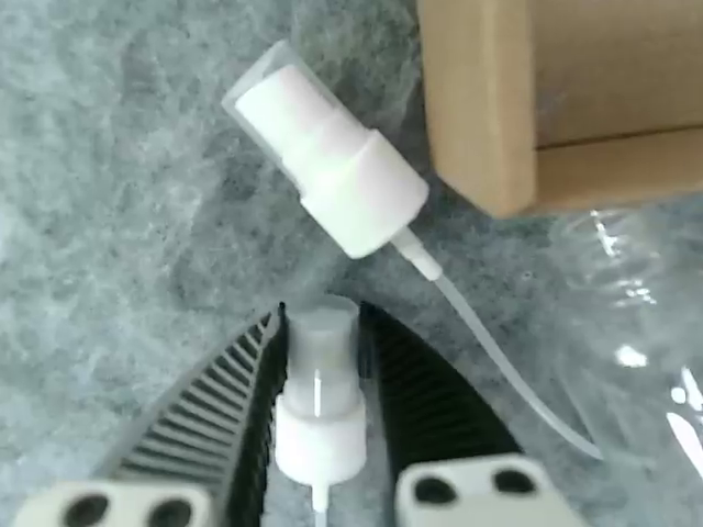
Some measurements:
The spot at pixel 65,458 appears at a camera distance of 0.134 m.
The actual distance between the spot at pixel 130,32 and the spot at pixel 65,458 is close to 0.109 m.
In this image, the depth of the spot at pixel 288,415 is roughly 0.121 m.
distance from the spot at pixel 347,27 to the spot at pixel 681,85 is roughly 0.070 m
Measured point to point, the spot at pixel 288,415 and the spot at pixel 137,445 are 0.042 m apart.
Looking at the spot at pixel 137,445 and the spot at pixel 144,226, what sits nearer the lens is the spot at pixel 137,445.
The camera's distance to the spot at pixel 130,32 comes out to 0.101 m.
